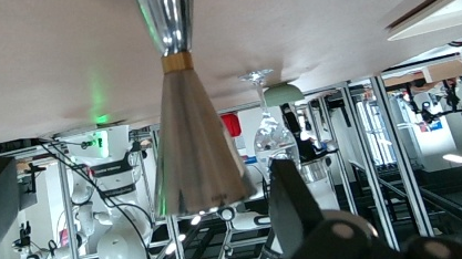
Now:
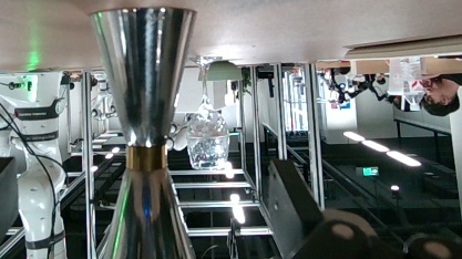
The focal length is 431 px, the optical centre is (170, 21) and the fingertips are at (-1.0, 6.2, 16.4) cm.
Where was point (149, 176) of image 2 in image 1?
[181, 78]
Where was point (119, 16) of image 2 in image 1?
out of view
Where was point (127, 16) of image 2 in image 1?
out of view
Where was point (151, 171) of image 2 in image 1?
[182, 73]
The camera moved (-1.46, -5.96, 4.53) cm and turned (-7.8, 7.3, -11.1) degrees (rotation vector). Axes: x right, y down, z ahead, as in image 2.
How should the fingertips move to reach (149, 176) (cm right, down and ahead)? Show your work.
In image 1: (181, 78)
Lens distortion: small
With the camera's turn undone = (181, 78) rotated by (7.8, -7.3, 11.1) degrees = (121, 15)
Disparity in y = 15 − 176 = -161 px
Pixels from centre = 15 − 21 = -6 px
Depth = (focal length × move down − pixels from centre × move ahead) ÷ disparity = (431 × (-5.96) − (-6) × 4.53) ÷ (-161) = (-2568.76 − (-27.18)) ÷ (-161) = -2541.58 ÷ (-161) = 15.8 cm
Right of the camera = (x − centre x) × depth ÷ focal length = (149 − 170) × 15.8 ÷ 431 = -0.8 cm
Down from the camera = (y − centre y) × depth ÷ focal length = (176 − 21) × 15.8 ÷ 431 = 5.7 cm
From the fingertips = (right, down, depth) − fingertips = (-0.8, 5.7, 15.8) − (-1.0, 6.2, 16.4) = (0.2, -0.5, -0.6) cm
Would closing now pinch that exact spot? yes
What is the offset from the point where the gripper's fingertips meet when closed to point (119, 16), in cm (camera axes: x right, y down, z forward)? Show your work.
In image 1: out of view, so can't triangulate
Estimated depth ≈ 14.8 cm
Right of the camera = (x − centre x) × depth ÷ focal length = (119 − 170) × 14.8 ÷ 431 = -1.8 cm
Down from the camera = (y − centre y) × depth ÷ focal length = (16 − 21) × 14.8 ÷ 431 = -0.2 cm
From the fingertips = (right, down, depth) − fingertips = (-1.8, -0.2, 14.8) − (-1.0, 6.2, 16.4) = (-0.8, -6.4, -1.6) cm
Would closing now pinch that exact spot? no
